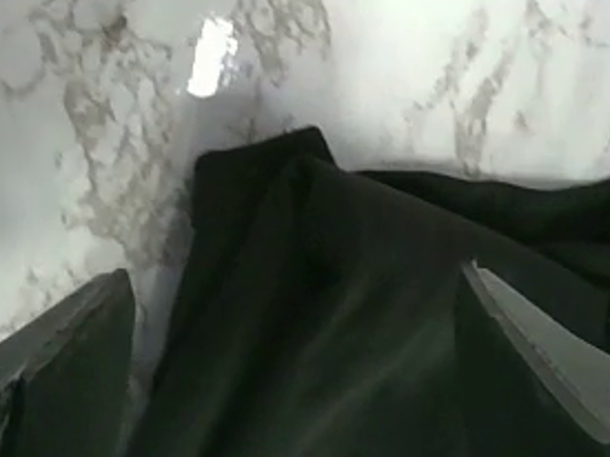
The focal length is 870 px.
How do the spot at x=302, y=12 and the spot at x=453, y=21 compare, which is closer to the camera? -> The spot at x=302, y=12.
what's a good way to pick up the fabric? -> pinch a raised fold and lift gently
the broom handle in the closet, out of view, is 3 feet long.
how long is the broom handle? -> the broom handle is 3 feet long.
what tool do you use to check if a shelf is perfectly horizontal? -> a spirit level
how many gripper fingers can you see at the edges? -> two
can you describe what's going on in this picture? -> a dark, rumpled piece of fabric is lying on a shiny white surface with brownish marble veins. the gripper's fingers poke in from the lower left and right, and a bright light reflects off the surface near the top.
